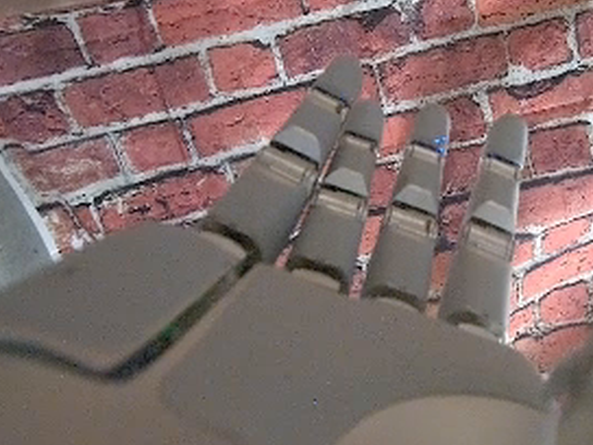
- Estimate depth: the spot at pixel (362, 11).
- approximately 66.1 centimeters
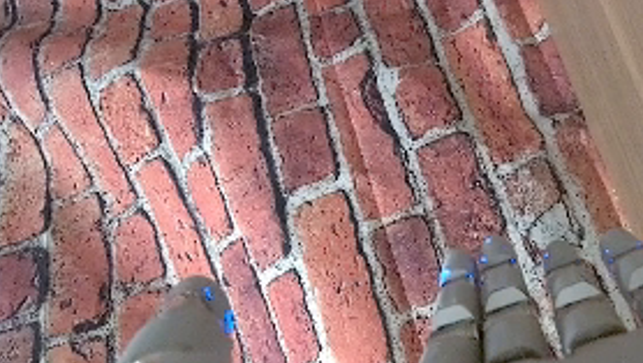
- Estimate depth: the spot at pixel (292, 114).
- approximately 58.4 centimeters
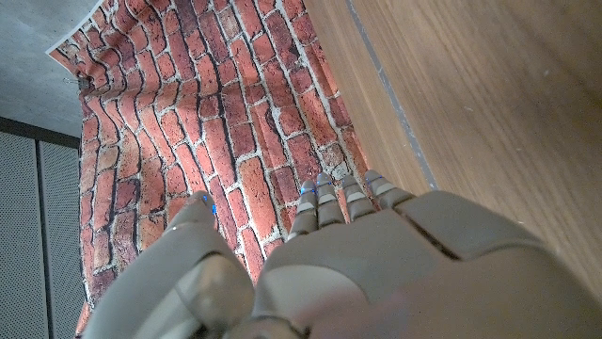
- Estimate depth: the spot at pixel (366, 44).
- approximately 29.8 centimeters
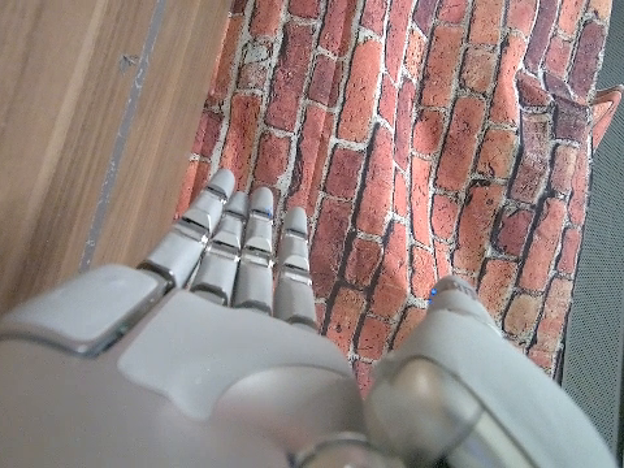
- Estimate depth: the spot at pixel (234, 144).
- approximately 54.3 centimeters
